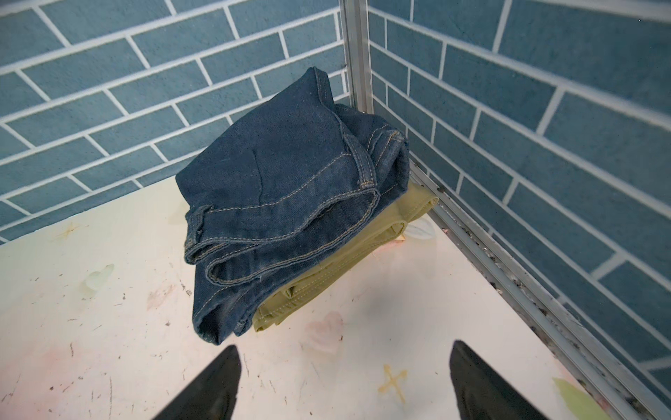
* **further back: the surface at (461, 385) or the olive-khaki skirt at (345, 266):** olive-khaki skirt at (345, 266)
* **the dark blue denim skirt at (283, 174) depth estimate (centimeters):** 24.0
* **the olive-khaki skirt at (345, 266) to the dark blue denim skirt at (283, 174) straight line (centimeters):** 10.7
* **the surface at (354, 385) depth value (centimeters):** 19.0
